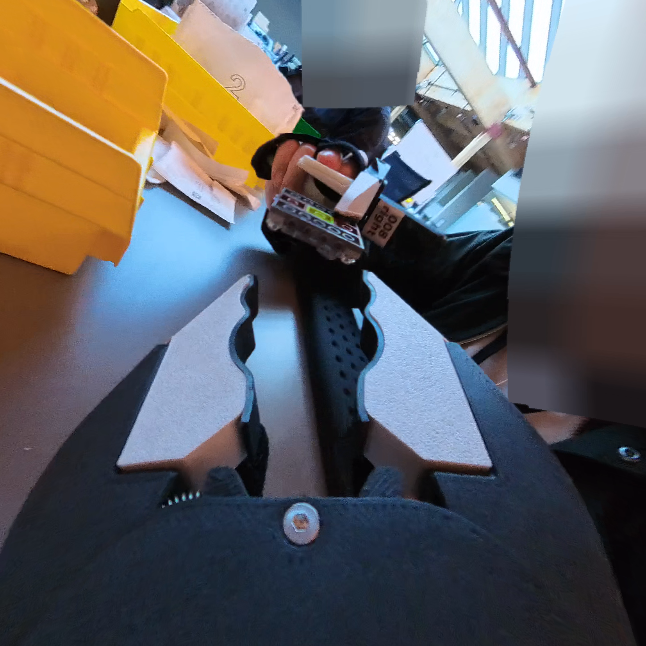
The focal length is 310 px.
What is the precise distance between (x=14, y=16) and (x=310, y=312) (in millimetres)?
358

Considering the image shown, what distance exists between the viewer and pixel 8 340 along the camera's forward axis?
154 mm

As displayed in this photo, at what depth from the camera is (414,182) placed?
1308mm

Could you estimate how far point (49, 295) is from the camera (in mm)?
182

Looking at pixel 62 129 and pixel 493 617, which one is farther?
pixel 62 129

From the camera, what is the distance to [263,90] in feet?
1.821

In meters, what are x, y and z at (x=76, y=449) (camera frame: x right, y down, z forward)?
(-0.051, 0.026, 0.065)

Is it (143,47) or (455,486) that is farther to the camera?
(143,47)

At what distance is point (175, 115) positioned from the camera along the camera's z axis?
1.387 ft

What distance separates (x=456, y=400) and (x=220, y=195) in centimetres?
43.7

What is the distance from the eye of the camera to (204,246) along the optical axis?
0.333 meters

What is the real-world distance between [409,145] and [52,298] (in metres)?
4.298

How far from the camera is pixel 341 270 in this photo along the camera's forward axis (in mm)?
462

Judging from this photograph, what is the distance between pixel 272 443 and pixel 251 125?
1.461ft

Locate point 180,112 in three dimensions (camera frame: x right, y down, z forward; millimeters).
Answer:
(-214, -316, 438)

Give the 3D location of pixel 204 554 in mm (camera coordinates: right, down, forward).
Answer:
(-18, 34, 49)

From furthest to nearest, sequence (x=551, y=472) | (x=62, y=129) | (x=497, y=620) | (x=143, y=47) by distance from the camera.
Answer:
(x=143, y=47), (x=62, y=129), (x=551, y=472), (x=497, y=620)

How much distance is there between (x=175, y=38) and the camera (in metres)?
0.497

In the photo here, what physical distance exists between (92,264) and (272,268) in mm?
225

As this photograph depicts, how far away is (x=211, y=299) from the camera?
0.286m

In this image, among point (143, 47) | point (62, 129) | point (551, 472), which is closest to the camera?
point (551, 472)

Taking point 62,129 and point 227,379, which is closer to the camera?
point 227,379

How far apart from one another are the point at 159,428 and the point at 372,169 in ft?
0.737
